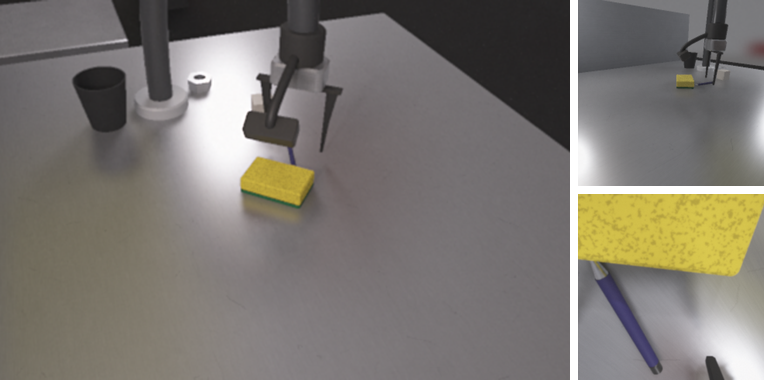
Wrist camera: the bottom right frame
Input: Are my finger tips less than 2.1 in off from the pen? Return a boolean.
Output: true
